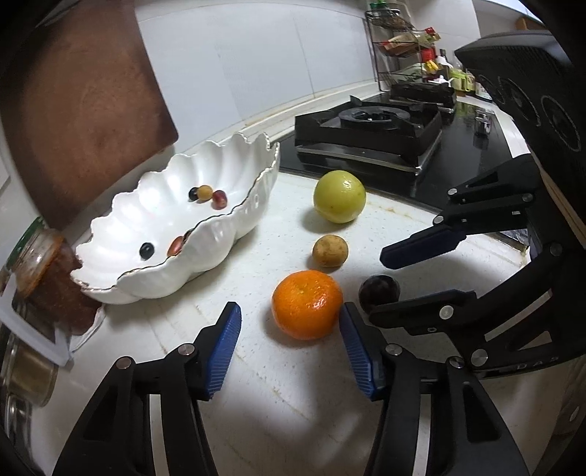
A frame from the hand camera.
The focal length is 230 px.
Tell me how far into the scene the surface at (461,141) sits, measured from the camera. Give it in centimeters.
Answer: 29 centimeters
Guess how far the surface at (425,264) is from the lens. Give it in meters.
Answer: 0.16 meters
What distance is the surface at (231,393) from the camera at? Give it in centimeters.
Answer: 13 centimeters
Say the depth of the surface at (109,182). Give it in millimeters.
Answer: 253 millimeters
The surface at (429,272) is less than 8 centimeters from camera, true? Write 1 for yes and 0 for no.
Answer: 0
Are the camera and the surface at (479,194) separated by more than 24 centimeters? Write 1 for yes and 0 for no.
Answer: 0
